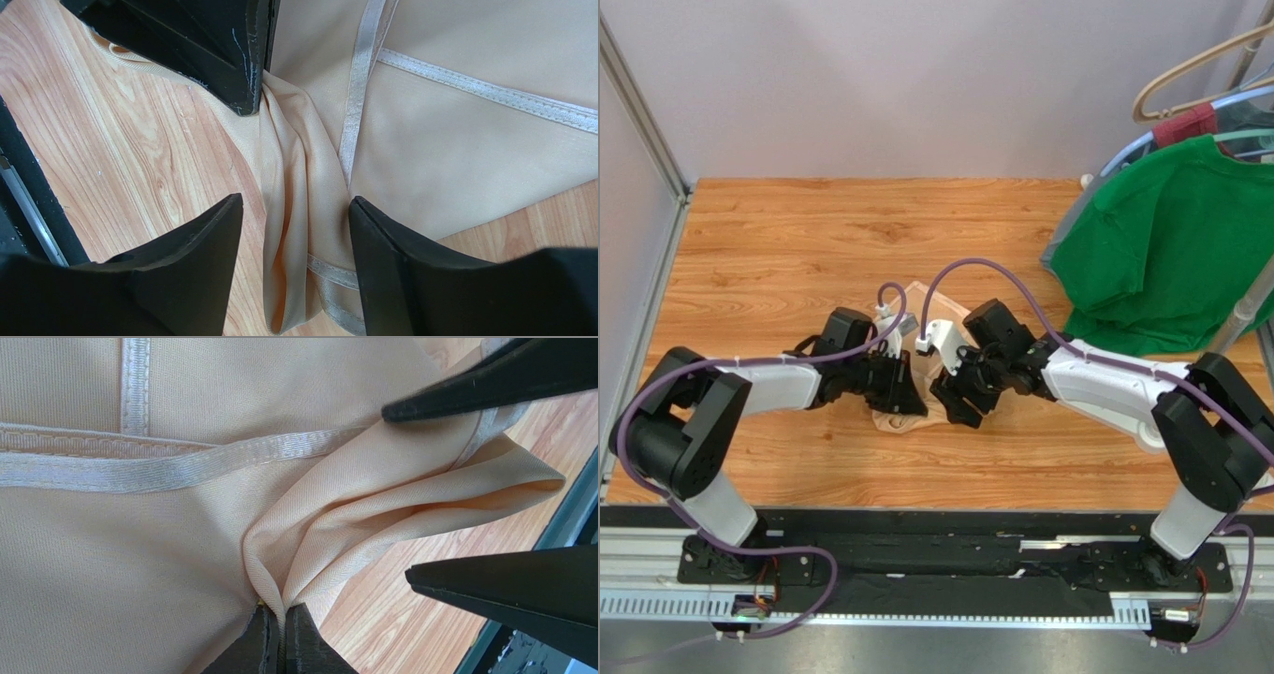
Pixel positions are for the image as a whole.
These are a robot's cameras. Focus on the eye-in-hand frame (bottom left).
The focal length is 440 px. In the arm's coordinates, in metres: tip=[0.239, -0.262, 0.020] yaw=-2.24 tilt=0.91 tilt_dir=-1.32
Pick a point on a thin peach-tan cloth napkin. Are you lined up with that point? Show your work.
Thin peach-tan cloth napkin: pixel (27, 572)
Where the gripper would land if it went straight down: (253, 599)
Offset right in the picture ≈ -0.072 m
Offset up in the picture ≈ 0.020 m
Picture right, in the arm's axes = (cos(yaw), sin(yaw)) = (cos(-2.24), sin(-2.24)) = (-0.620, -0.784)
Picture up, in the arm's axes = (-sin(yaw), cos(yaw)) = (0.784, -0.620)
Move = offset right × picture right + offset up × picture up = -0.072 × (-0.620, -0.784) + 0.020 × (0.784, -0.620) = (0.060, 0.044) m
Target = tip + move = (0.239, -0.262) + (0.060, 0.044) = (0.299, -0.218) m
Distance to move = √(0.060² + 0.044²) = 0.074 m
Lined up (within 0.02 m)? 0.074 ≥ 0.02, so no
